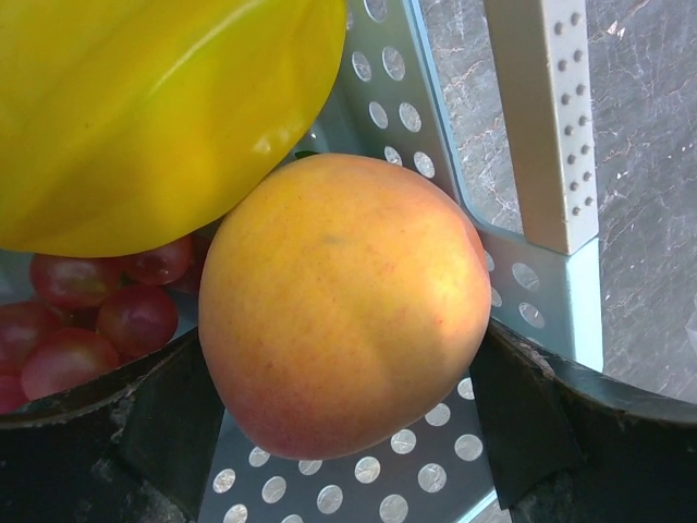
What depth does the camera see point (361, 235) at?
Its depth is about 3.5 inches.

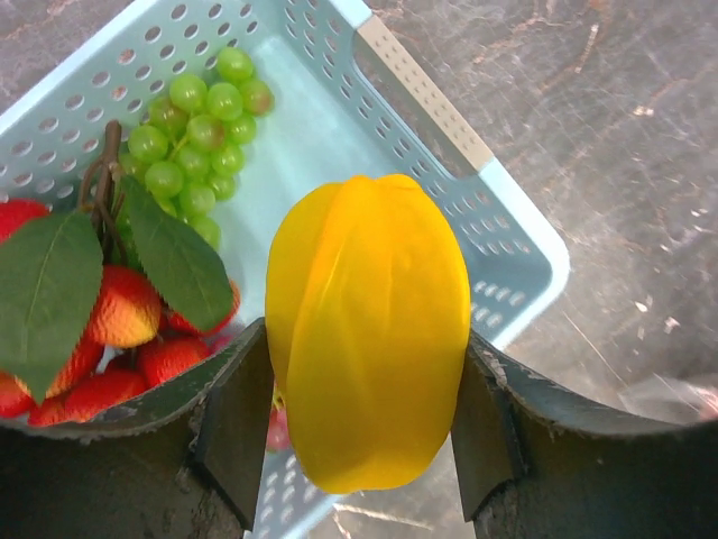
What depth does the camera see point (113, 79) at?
Its depth is about 7.5 inches.

